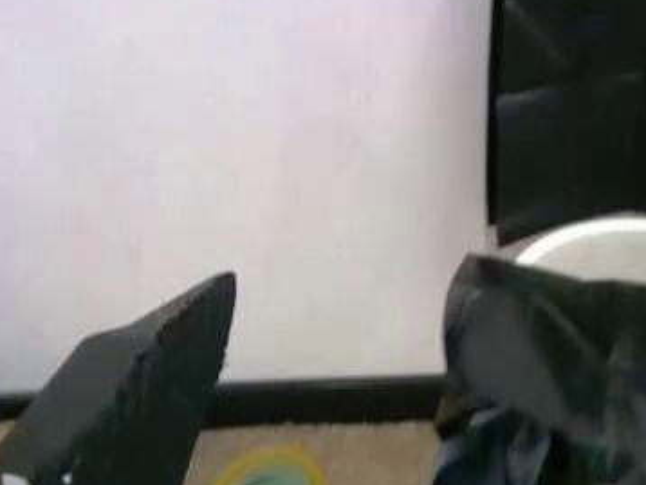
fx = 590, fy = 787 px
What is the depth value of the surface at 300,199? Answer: 630 mm
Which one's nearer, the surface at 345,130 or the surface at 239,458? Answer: the surface at 345,130
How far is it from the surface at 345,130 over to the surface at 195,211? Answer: 174 mm
